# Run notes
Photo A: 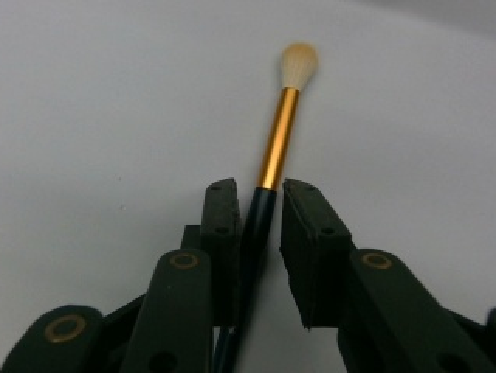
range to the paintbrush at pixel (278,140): 0.114 m
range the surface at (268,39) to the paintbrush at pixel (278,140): 0.038 m
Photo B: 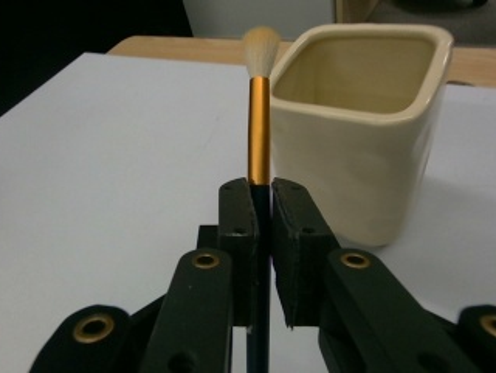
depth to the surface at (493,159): 0.244 m
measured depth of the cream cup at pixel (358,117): 0.145 m
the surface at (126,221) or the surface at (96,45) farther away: the surface at (96,45)
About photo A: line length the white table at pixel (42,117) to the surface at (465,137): 0.147 m
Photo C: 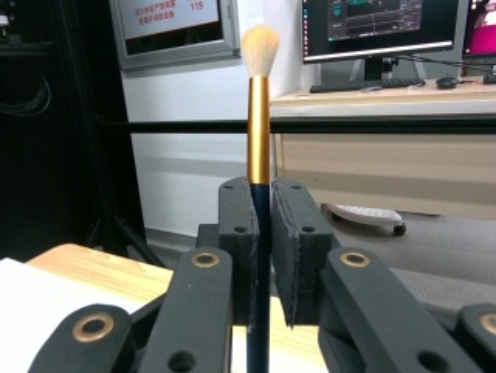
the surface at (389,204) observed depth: 1.267 m
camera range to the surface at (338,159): 1.283 m
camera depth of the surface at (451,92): 1.044 m
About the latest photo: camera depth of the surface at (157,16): 1.395 m
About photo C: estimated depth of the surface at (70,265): 0.518 m
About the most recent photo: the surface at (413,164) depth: 1.172 m
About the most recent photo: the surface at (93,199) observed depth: 1.495 m
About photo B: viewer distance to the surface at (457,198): 0.230 m
